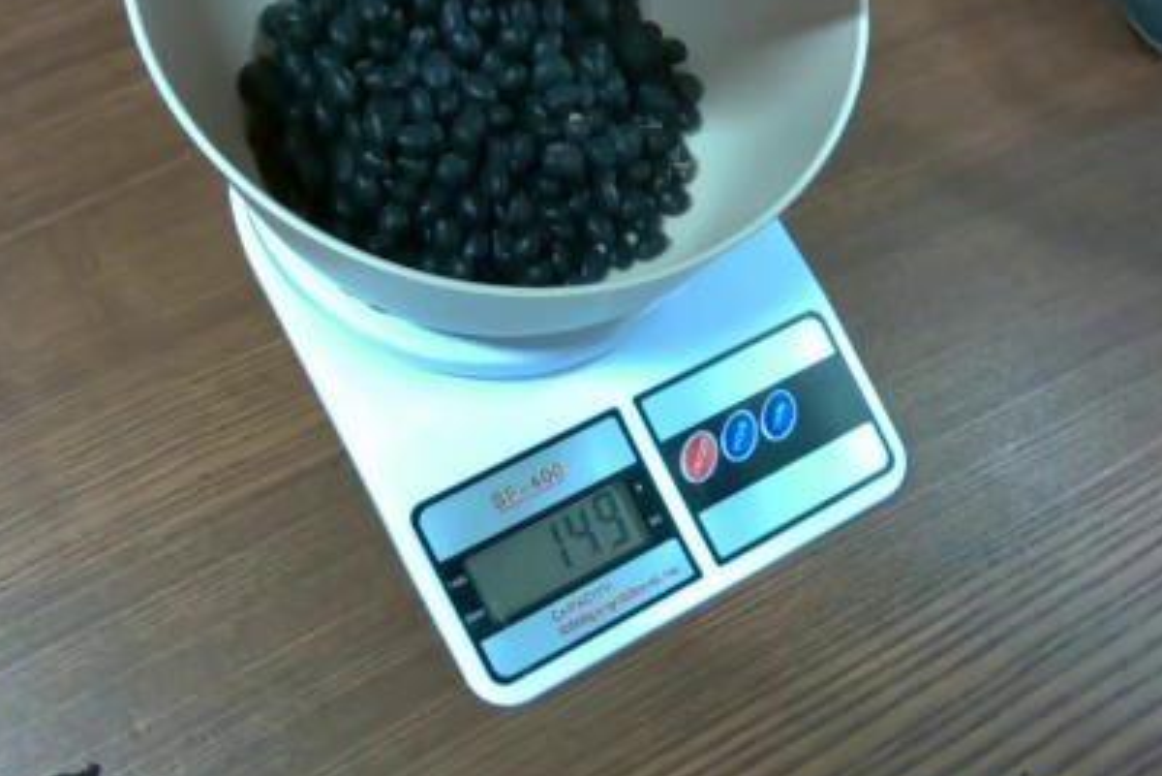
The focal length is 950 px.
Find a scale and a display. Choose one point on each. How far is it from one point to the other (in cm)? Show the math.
Scale: at (605, 466), depth: about 27.4 cm
Display: at (591, 530), depth: about 27.1 cm
Gap across the image: about 1.9 cm
Depth gap = 27.4 - 27.1 = 0.3 cm
Distance = sqrt(gap across the image^2 + depth gap^2) = sqrt(1.9^2 + 0.3^2) = 1.9 cm
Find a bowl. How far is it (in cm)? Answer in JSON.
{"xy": [774, 27], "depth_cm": 25.5}
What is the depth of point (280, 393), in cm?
28.5
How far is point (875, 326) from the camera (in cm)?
32.1
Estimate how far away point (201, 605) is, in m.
0.27
